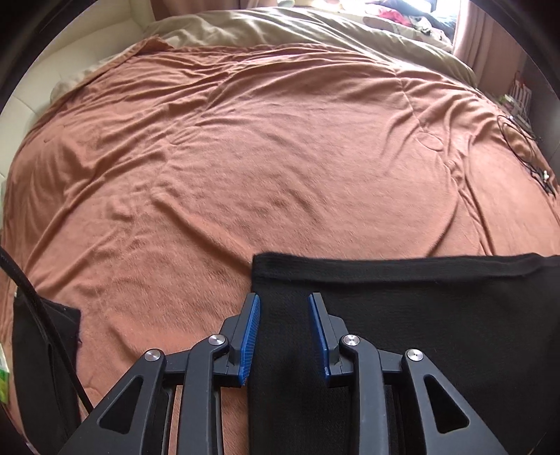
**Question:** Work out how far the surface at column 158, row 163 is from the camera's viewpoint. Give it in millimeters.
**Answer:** 240 millimeters

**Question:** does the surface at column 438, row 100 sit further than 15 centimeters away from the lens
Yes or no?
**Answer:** Yes

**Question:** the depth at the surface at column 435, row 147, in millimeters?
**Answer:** 245 millimeters

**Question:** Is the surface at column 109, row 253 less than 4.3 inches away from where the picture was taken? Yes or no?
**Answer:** No

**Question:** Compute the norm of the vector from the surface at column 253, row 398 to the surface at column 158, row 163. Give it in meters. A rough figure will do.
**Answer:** 0.28 meters

